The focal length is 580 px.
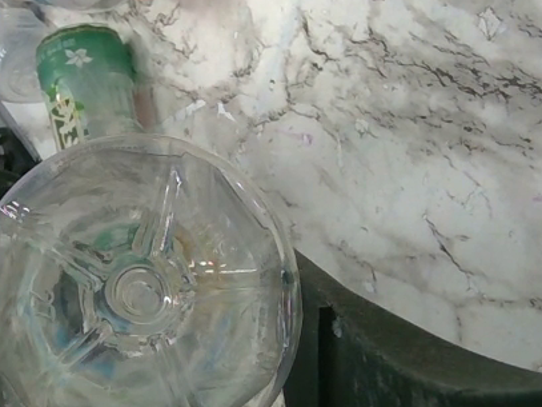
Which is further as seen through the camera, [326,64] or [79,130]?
[79,130]

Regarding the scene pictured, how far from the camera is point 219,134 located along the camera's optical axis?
0.35 m

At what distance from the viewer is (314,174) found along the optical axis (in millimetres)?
297

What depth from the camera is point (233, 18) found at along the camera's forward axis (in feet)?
1.06

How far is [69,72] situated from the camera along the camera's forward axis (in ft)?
1.19

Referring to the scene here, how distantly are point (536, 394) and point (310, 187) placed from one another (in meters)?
0.25

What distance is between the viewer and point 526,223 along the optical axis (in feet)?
0.74

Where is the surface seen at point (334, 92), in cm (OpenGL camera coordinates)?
(2.9, 5.2, -28.0)

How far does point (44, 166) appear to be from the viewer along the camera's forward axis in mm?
103

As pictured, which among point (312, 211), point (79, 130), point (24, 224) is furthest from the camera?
point (79, 130)

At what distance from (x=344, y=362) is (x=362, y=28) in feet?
0.67

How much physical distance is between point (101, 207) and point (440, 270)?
7.19 inches

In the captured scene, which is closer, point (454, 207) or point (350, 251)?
point (454, 207)

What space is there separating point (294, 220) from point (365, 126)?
6.7 centimetres

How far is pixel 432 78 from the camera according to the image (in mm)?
244

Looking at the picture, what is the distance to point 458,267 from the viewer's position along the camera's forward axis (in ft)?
0.81

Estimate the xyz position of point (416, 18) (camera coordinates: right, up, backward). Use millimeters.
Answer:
(58, 76, -246)

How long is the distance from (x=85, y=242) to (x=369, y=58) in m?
0.19

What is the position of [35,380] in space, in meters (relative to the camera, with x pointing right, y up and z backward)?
(-0.041, -0.031, -0.096)

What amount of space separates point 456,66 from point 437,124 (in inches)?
0.94

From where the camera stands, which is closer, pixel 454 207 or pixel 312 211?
pixel 454 207

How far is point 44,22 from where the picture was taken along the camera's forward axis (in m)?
0.51

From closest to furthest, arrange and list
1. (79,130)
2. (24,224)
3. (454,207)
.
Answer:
(24,224), (454,207), (79,130)
